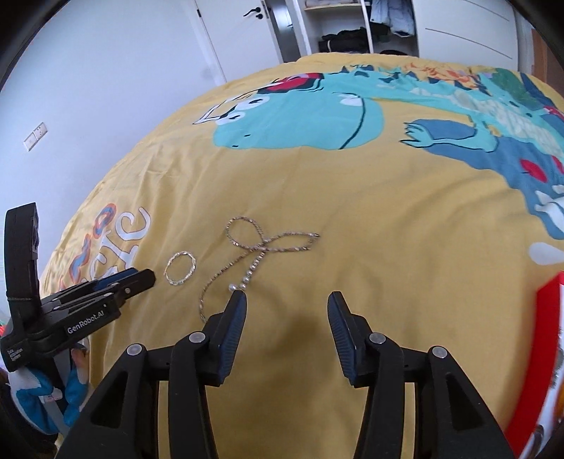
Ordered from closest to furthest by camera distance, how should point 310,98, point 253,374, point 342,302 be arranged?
point 342,302, point 253,374, point 310,98

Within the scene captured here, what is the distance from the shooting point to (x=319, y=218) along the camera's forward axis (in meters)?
0.191

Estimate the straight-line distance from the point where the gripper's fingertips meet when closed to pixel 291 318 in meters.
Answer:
0.028

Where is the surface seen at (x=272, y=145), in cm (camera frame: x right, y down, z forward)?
(-2.1, -13.4, 28.5)

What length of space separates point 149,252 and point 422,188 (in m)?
0.313

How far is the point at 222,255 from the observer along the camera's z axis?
7.76 inches

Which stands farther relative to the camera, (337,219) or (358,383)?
(337,219)

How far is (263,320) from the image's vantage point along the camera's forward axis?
0.504 ft

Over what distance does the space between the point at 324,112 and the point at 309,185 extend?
19.7 centimetres

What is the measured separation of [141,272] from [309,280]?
0.500 feet

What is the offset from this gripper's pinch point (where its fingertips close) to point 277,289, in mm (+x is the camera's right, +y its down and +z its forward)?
(-8, 1, 36)

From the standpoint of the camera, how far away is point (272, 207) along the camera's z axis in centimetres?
21.2

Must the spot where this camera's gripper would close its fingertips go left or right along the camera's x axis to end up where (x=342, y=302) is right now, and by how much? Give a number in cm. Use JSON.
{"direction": "right", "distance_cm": 2.7}

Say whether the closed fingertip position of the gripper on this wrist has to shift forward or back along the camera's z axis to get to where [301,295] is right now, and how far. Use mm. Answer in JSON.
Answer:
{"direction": "forward", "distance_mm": 28}

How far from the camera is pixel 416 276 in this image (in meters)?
0.139

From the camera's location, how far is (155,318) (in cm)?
17.5

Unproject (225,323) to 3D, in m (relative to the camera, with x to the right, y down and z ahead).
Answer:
(-0.027, 0.036, 0.087)

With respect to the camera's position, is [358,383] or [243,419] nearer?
[358,383]

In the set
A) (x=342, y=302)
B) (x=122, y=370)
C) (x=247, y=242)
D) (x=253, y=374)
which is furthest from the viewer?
(x=247, y=242)

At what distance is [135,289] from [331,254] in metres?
0.173

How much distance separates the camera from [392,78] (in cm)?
39.3

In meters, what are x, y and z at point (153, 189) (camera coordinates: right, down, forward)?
(-0.226, -0.087, 0.309)

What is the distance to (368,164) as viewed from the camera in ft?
0.714

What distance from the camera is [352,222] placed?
180 millimetres

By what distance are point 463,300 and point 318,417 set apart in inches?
5.12

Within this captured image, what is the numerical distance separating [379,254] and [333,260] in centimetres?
3.7

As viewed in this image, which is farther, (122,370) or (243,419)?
(243,419)
